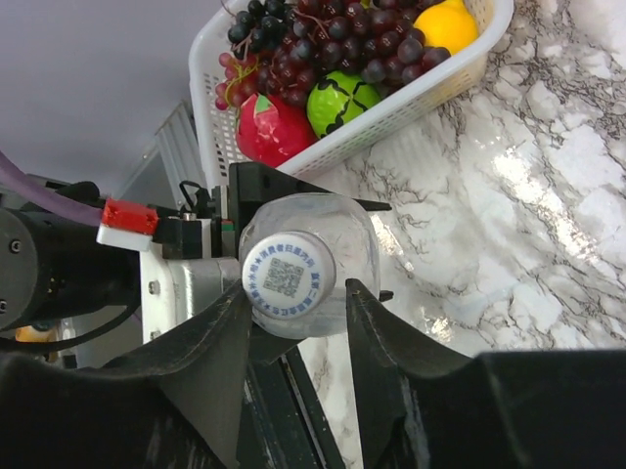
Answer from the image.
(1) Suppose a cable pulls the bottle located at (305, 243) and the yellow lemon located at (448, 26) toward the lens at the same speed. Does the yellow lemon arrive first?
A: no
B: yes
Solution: A: no
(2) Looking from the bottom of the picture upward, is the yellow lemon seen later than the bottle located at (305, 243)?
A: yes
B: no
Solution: A: yes
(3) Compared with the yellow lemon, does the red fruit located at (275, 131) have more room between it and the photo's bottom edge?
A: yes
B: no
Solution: B: no
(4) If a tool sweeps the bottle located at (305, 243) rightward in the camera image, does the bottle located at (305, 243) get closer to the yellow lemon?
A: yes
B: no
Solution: A: yes
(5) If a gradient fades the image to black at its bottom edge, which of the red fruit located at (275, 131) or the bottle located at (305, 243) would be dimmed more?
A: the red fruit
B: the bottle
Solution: B: the bottle
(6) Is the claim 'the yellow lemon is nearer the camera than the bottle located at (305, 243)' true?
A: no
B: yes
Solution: A: no
